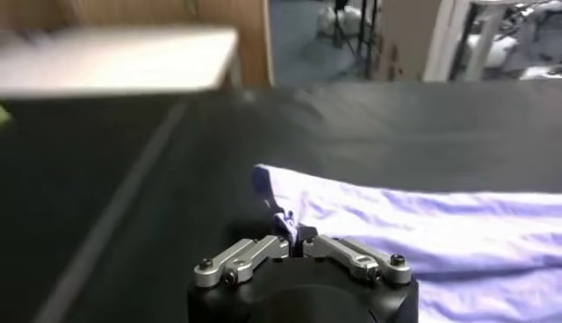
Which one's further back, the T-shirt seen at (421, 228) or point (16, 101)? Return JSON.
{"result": "point (16, 101)"}
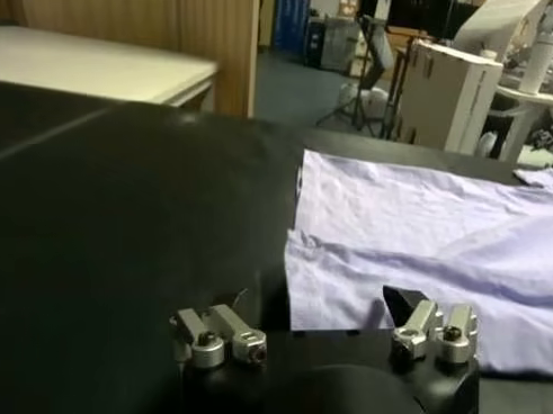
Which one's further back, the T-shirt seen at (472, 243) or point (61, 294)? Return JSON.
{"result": "T-shirt seen at (472, 243)"}
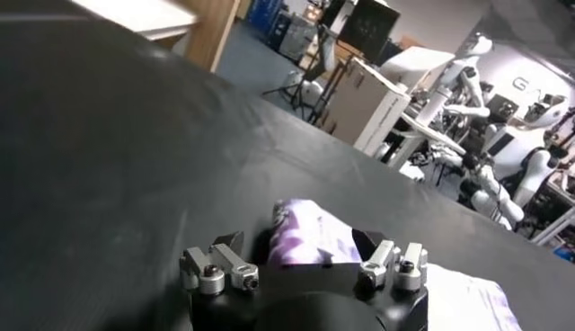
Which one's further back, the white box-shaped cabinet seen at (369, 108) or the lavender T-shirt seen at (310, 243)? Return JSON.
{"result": "white box-shaped cabinet"}
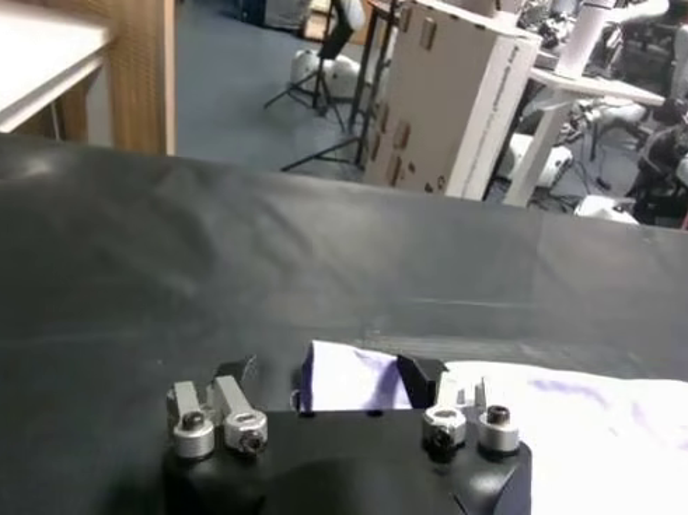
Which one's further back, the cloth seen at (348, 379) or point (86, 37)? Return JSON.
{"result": "point (86, 37)"}
